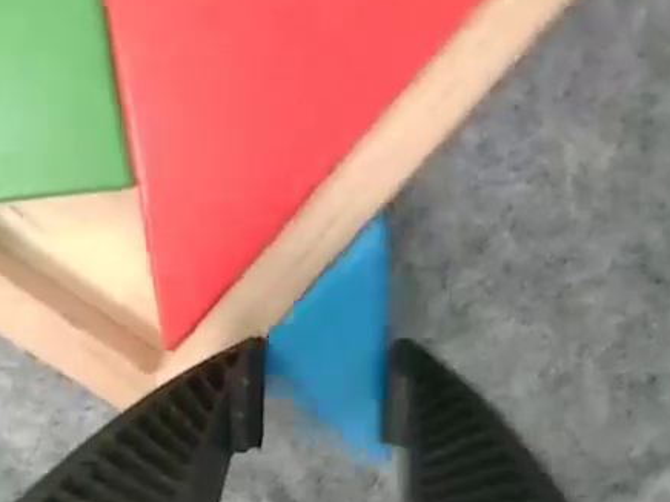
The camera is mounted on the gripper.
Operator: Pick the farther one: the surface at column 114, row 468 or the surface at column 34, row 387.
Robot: The surface at column 34, row 387.
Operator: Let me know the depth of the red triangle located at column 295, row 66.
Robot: Roughly 101 mm.
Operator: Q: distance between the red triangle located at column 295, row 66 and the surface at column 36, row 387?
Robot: Roughly 76 mm.
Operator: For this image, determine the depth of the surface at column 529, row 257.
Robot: Roughly 124 mm.
